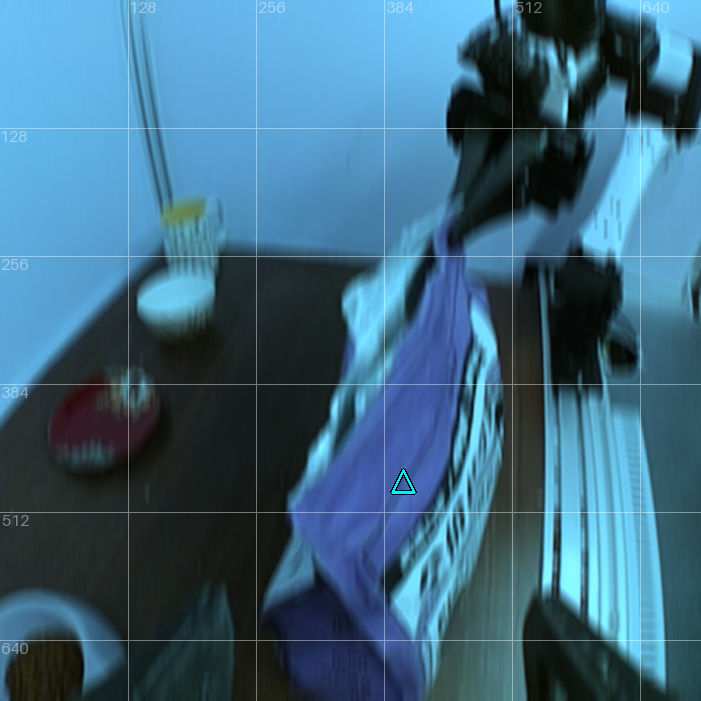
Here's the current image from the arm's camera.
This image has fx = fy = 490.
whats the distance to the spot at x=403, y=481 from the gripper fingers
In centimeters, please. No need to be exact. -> Close to 9 cm.
